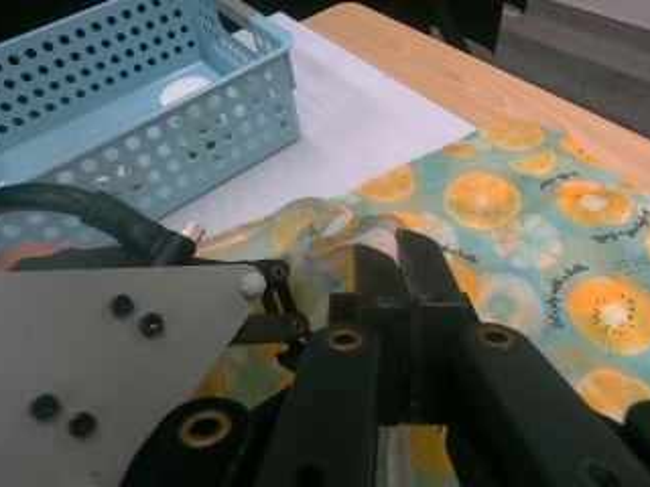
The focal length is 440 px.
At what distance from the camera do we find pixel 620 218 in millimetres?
263

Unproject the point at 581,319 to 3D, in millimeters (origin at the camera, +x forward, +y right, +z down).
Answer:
(233, 141, 42)

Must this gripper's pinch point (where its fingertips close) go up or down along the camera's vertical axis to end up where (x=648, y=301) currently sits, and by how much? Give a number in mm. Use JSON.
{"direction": "down", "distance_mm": 25}

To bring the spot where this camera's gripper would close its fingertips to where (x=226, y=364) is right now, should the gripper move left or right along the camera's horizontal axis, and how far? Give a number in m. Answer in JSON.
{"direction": "left", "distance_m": 0.072}

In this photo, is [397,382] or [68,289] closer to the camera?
[397,382]

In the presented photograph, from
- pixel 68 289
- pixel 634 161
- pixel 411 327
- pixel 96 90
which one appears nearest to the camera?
pixel 411 327

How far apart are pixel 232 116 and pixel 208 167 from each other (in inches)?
1.71

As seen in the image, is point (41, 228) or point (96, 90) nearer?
point (41, 228)

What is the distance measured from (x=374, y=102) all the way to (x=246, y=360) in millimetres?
250

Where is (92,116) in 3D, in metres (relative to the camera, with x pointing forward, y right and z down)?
(0.445, -0.227, -0.125)

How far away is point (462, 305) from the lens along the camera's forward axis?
7.8 cm

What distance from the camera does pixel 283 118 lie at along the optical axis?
1.135 feet

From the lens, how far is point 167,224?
340 millimetres

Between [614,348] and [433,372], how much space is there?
0.643ft

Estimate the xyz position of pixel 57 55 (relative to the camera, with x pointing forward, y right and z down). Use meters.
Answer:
(0.410, -0.239, -0.169)

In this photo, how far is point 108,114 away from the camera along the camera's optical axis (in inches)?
17.43

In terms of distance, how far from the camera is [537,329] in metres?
0.234

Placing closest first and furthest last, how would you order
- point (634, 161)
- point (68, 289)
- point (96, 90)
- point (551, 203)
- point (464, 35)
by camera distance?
point (68, 289), point (551, 203), point (634, 161), point (96, 90), point (464, 35)

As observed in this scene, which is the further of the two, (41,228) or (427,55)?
(427,55)

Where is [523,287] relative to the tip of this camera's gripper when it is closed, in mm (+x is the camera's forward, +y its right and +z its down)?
(140, 100, 19)

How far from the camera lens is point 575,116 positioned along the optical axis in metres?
0.362

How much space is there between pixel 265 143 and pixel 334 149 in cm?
5.5

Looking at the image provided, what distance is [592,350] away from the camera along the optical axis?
0.222 m

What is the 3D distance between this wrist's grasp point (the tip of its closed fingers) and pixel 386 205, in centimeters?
19.5

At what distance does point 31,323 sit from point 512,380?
0.331 ft

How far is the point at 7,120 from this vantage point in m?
0.417

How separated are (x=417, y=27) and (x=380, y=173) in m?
1.287
